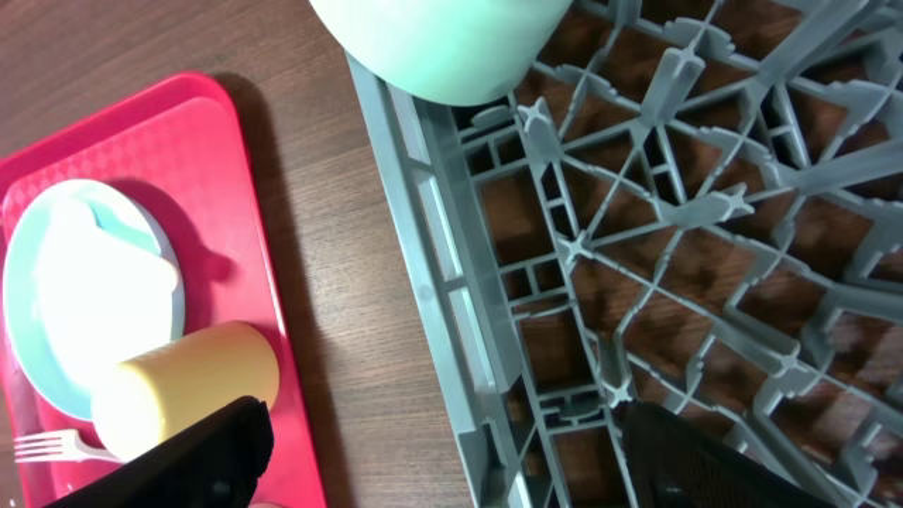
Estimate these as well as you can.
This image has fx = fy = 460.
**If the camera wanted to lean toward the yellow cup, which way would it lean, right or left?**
left

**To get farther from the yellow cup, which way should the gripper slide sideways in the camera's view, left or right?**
right

